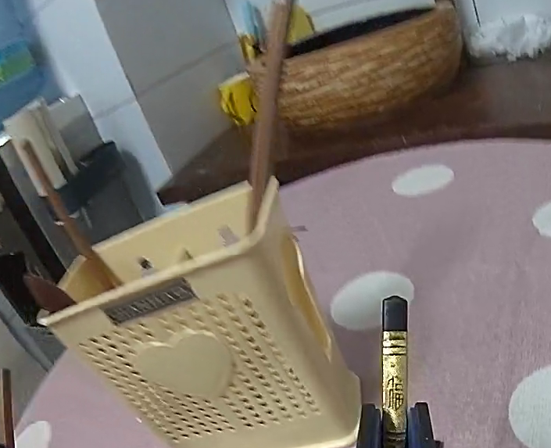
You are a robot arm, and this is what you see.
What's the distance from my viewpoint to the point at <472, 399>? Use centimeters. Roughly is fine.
Somewhere near 26 cm.
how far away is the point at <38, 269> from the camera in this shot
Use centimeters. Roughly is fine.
Around 94 cm.
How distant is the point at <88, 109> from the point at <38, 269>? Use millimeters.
Just about 352 mm.
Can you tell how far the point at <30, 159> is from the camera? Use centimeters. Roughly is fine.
I'd say 28 cm.
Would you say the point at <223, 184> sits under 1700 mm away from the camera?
yes
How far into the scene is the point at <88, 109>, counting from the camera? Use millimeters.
Roughly 1001 mm.
